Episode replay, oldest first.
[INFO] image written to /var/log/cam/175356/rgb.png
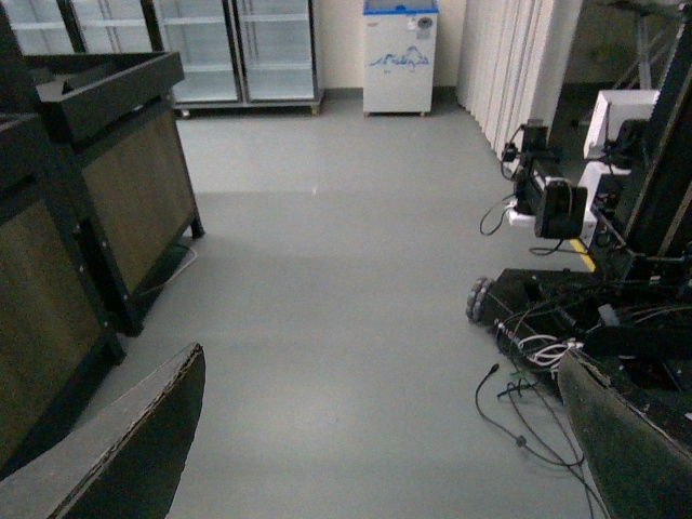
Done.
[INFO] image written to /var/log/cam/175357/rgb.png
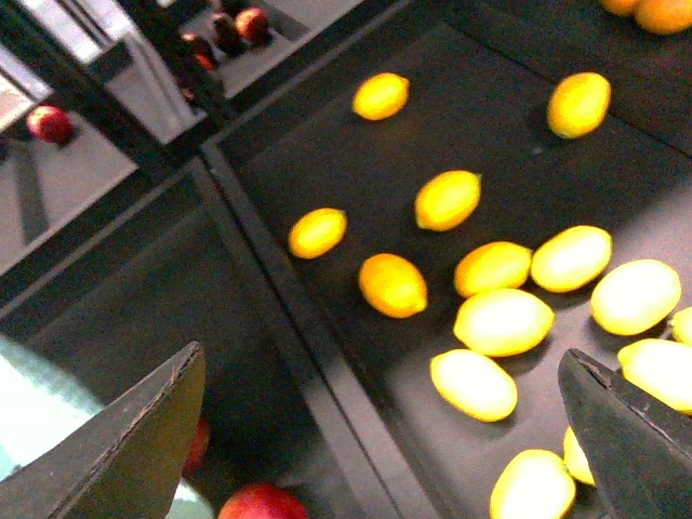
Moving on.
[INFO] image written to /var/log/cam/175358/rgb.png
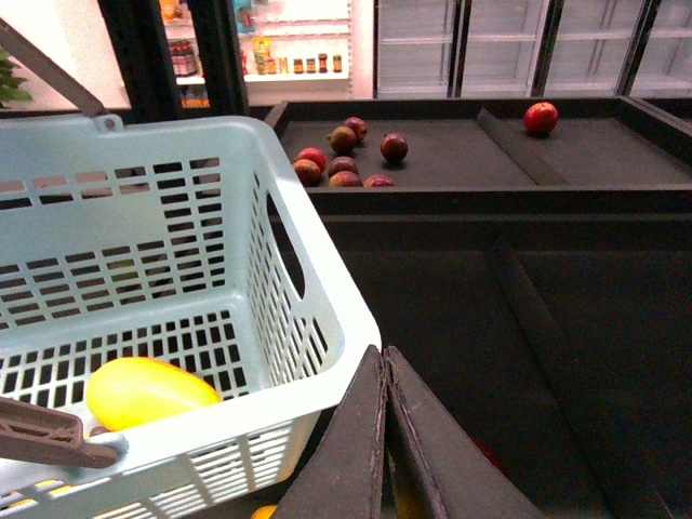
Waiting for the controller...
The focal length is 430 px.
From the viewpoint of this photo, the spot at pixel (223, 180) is 15 inches away.
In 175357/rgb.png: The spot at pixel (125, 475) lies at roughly 3 inches from the camera.
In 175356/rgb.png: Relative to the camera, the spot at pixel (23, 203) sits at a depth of 38 inches.
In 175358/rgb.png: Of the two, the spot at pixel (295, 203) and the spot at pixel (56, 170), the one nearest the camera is the spot at pixel (295, 203).
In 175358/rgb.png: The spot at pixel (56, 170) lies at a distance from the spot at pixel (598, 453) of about 24 inches.
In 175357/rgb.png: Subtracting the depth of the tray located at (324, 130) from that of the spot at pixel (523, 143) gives -7 inches.
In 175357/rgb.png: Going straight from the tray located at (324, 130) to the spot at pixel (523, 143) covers 13 inches.
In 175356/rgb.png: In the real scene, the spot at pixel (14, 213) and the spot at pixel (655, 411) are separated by 46 inches, point to point.
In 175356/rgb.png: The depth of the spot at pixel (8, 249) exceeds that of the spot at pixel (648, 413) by 33 inches.
